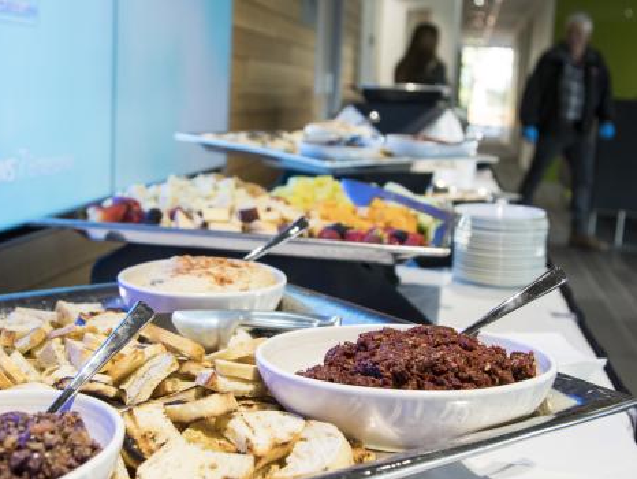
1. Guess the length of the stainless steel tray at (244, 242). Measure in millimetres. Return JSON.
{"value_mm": 443}
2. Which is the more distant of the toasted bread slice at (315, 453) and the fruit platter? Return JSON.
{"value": "fruit platter"}
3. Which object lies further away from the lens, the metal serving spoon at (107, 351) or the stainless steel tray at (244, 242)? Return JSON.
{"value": "stainless steel tray"}
